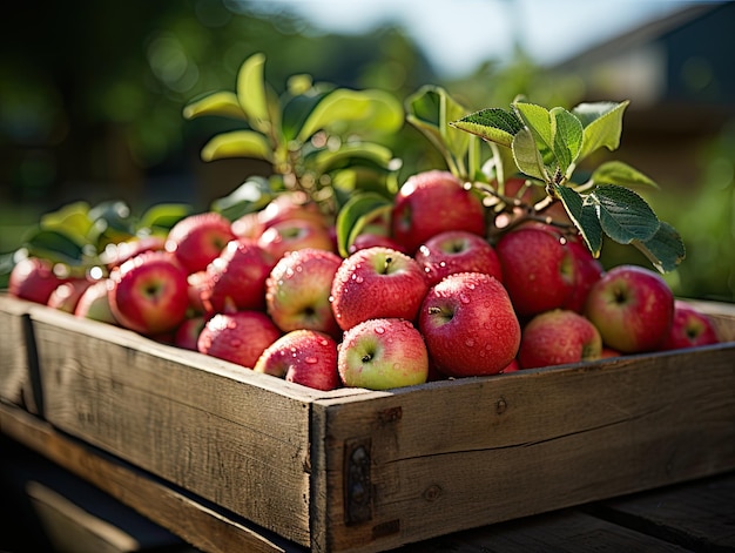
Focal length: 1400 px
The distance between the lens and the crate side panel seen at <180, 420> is 100.0 centimeters.
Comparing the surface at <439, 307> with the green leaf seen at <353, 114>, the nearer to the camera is the surface at <439, 307>.
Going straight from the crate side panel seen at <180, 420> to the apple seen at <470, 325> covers 22.2 centimeters.
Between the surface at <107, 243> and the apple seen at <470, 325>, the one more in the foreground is the apple seen at <470, 325>.
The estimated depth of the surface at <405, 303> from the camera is 98.2 centimeters.
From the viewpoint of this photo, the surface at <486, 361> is 95.2 centimeters away.
